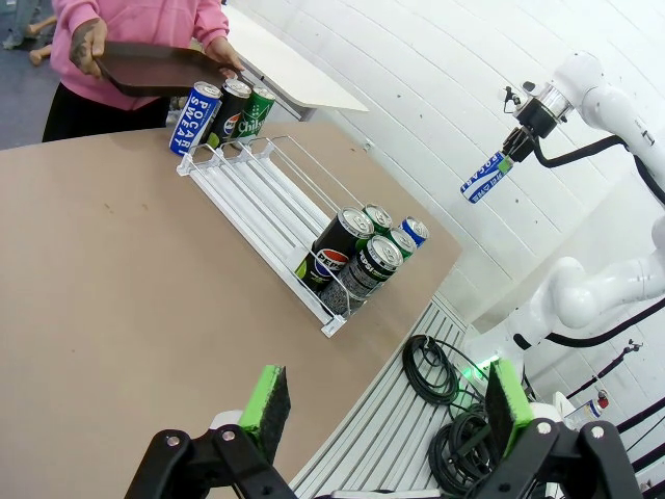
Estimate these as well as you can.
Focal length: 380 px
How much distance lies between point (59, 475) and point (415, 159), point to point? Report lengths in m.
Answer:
The distance is about 2.021 m.
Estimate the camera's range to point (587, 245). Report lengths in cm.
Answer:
159.1 cm.
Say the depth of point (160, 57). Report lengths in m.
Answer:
It's about 0.704 m away.
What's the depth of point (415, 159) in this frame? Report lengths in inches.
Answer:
It's 78.1 in away.
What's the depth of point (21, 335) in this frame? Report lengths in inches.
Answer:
It's 11.2 in away.
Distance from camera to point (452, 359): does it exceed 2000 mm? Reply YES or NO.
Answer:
NO
